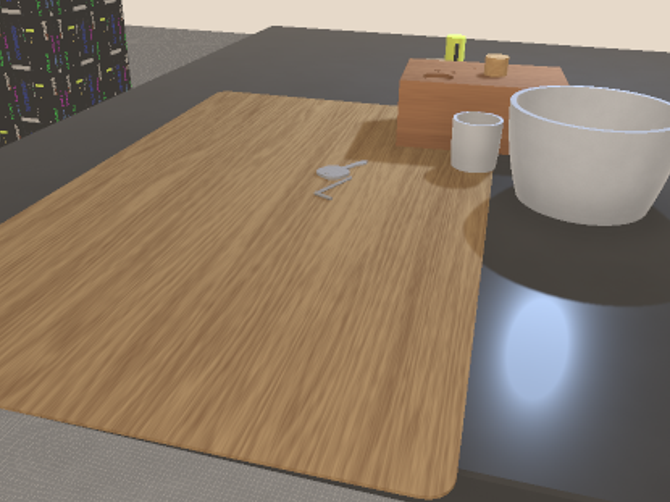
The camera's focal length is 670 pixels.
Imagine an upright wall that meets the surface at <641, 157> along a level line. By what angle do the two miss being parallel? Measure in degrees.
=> 6
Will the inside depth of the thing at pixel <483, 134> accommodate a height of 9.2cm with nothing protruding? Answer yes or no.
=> no
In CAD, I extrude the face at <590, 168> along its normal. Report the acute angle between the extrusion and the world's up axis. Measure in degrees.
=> 82
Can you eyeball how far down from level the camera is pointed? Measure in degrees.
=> 28
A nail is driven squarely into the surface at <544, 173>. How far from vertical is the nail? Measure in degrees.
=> 79
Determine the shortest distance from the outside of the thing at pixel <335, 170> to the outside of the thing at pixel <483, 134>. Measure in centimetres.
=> 8.2
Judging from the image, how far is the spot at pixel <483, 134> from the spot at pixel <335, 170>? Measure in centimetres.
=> 14.1
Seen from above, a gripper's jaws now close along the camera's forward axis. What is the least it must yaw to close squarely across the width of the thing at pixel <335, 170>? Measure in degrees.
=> 43
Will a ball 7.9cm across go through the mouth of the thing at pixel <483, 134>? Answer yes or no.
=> no
